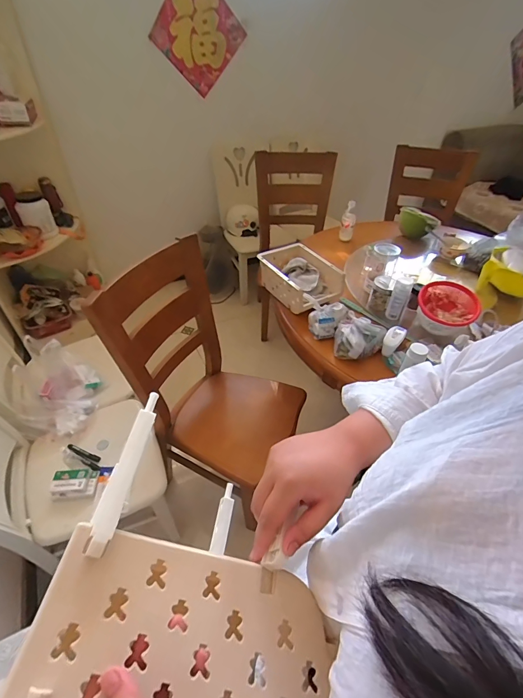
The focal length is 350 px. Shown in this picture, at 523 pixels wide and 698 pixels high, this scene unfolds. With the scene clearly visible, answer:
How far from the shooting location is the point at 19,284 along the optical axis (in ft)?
6.798

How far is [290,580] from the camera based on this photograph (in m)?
0.334

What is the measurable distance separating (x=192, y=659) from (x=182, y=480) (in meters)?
1.265

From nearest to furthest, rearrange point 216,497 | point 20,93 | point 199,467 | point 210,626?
point 210,626, point 199,467, point 216,497, point 20,93

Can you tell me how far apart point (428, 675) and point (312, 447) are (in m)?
0.206

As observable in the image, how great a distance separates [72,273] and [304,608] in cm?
236.8

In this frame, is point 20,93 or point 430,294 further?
point 20,93

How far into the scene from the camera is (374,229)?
1588mm

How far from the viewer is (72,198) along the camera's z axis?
2.174 m

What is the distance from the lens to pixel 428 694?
167mm

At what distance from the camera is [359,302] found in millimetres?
1214

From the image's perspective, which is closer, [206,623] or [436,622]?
[436,622]

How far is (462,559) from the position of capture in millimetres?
208

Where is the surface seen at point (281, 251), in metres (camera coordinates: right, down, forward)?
(0.072, -0.353, 1.260)

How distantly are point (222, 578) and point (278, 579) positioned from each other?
58mm

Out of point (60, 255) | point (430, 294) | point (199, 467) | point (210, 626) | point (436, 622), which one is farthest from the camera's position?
point (60, 255)

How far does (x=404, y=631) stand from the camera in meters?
0.194

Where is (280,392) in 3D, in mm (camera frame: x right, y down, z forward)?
(75, 168, 1340)

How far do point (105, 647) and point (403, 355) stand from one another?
0.922 meters

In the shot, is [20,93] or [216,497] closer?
[216,497]

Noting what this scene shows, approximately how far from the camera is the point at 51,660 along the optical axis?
23.1 cm

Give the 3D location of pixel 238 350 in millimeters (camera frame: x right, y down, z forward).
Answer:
(-141, 8, 2098)

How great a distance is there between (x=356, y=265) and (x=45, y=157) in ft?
6.084
